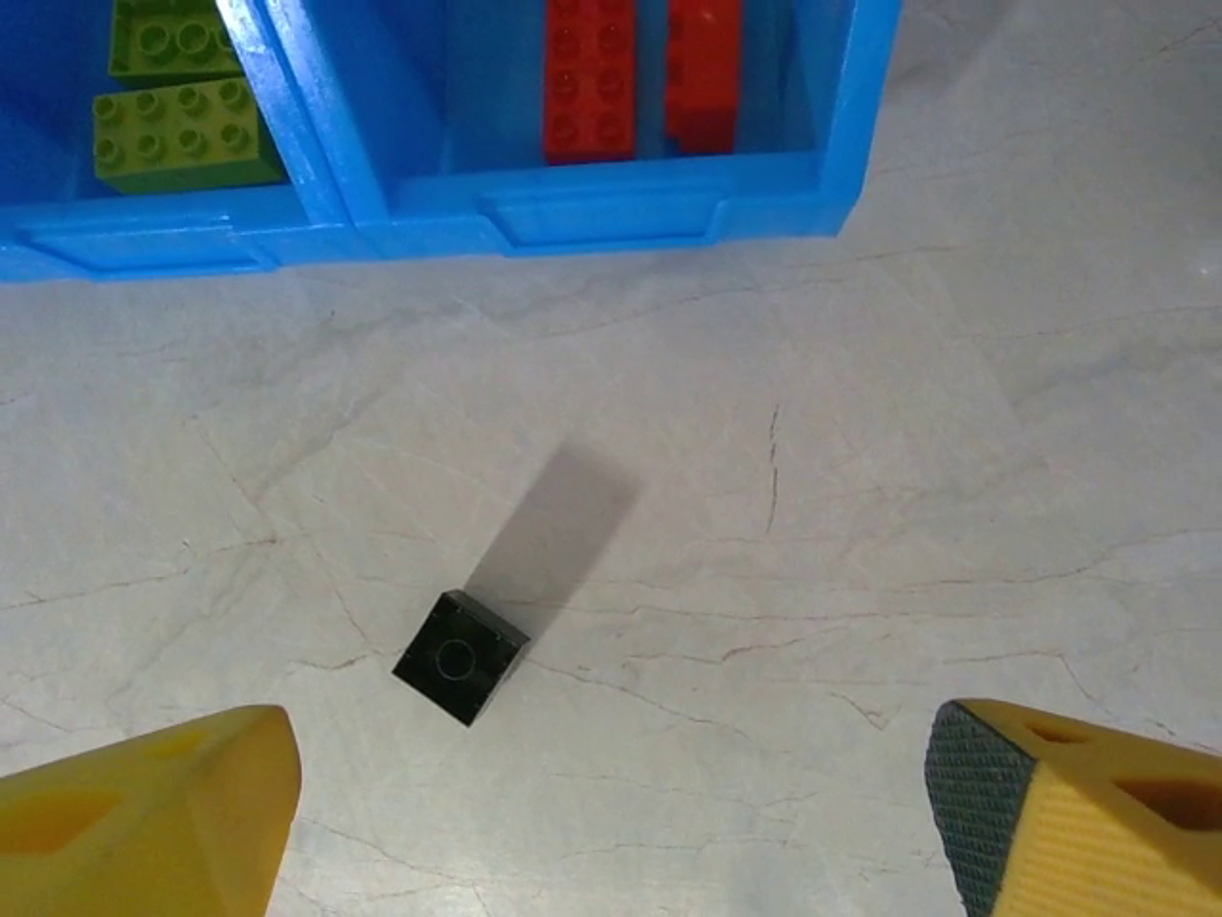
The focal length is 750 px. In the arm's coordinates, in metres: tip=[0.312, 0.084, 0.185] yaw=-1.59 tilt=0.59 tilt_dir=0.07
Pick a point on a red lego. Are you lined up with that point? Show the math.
Red lego: pixel (592, 33)
Spot straight below the gripper: (643, 626)
Gap right in the picture ≈ -0.013 m
Gap up in the picture ≈ 0.206 m
Picture right, in the arm's axes = (cos(yaw), sin(yaw)) = (cos(-1.59), sin(-1.59)) = (-0.019, -1.000)
Picture up, in the arm's axes = (-sin(yaw), cos(yaw)) = (1.000, -0.019)
Move = gap right × picture right + gap up × picture up = -0.013 × (-0.019, -1.000) + 0.206 × (1.000, -0.019) = (0.206, 0.009) m
Goal = tip + move = (0.312, 0.084) + (0.206, 0.009) = (0.518, 0.093) m
Length of the move = √(0.206² + 0.009²) = 0.206 m
Lined up (within 0.02 m)? 0.206 ≥ 0.02, so no
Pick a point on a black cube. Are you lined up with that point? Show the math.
Black cube: pixel (464, 650)
Spot straight below the gripper: (643, 626)
Gap right in the picture ≈ -0.058 m
Gap up in the picture ≈ -0.006 m
Picture right, in the arm's axes = (cos(yaw), sin(yaw)) = (cos(-1.59), sin(-1.59)) = (-0.019, -1.000)
Picture up, in the arm's axes = (-sin(yaw), cos(yaw)) = (1.000, -0.019)
Move = gap right × picture right + gap up × picture up = -0.058 × (-0.019, -1.000) + (-0.006) × (1.000, -0.019) = (-0.005, 0.058) m
Goal = tip + move = (0.312, 0.084) + (-0.005, 0.058) = (0.307, 0.142) m
Length of the move = √((-0.005)² + 0.058²) = 0.058 m
Lined up (within 0.02 m)? 0.058 ≥ 0.02, so no
